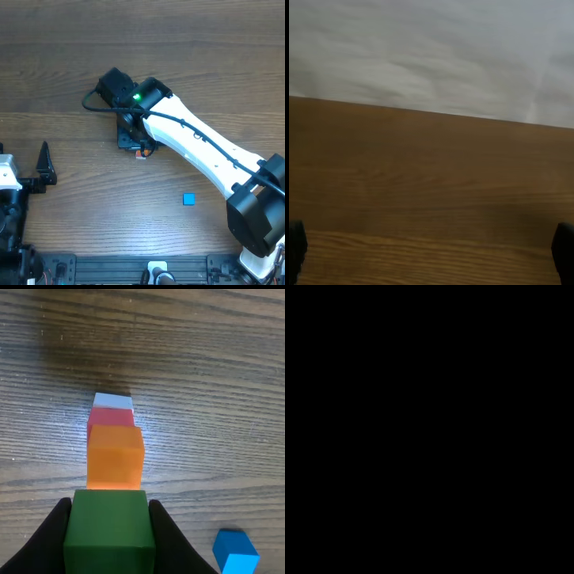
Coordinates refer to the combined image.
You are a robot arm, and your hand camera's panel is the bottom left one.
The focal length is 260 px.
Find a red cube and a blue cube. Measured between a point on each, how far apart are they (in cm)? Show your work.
Red cube: pixel (109, 416), depth ~ 15.5 cm
Blue cube: pixel (234, 554), depth ~ 21.3 cm
Difference in the image plane ~ 15.1 cm
Depth difference = 21.3 - 15.5 = 5.8 cm
Total distance = sqrt(difference in the image plane**2 + depth difference**2) = sqrt(15.1**2 + 5.8**2) = 16.2 cm
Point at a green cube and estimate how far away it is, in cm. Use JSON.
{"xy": [109, 531], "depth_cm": 8.2}
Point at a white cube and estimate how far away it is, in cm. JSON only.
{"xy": [115, 401], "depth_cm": 17.3}
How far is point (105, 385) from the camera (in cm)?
18.2
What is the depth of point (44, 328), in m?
0.17
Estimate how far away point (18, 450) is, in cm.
20.5
